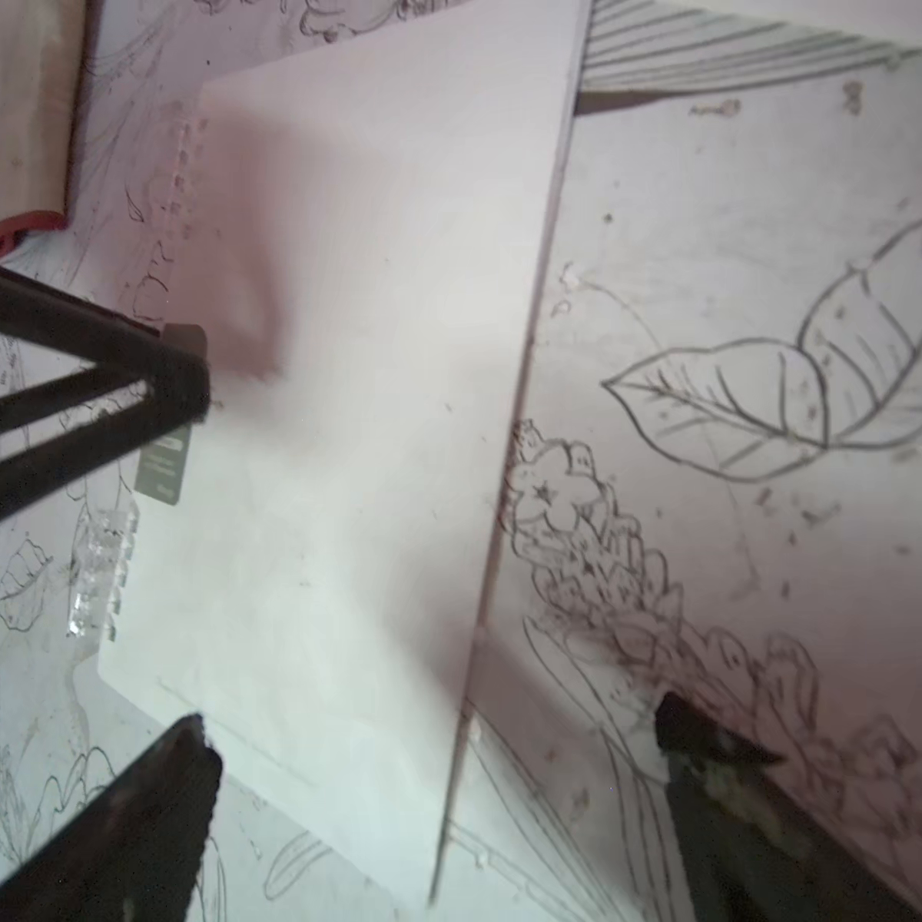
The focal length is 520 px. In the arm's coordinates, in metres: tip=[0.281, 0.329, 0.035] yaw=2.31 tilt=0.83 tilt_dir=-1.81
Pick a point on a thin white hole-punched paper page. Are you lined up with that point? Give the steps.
Thin white hole-punched paper page: at (364, 180)
Going straight down, the gripper lands at: (500, 713)
Error right in the image ≈ -0.040 m
Error up in the image ≈ 0.138 m
Image right, in the arm's axes = (cos(yaw), sin(yaw)) = (cos(2.31), sin(2.31)) = (-0.674, 0.739)
Image up, in the arm's axes = (-sin(yaw), cos(yaw)) = (-0.739, -0.674)
Move = error right × image right + error up × image up = -0.040 × (-0.674, 0.739) + 0.138 × (-0.739, -0.674) = (-0.075, -0.123) m
New position = tip + move = (0.281, 0.329) + (-0.075, -0.123) = (0.206, 0.206) m
Length of the move = √((-0.075)² + (-0.123)²) = 0.144 m
Lined up (within 0.02 m)? 0.144 ≥ 0.02, so no
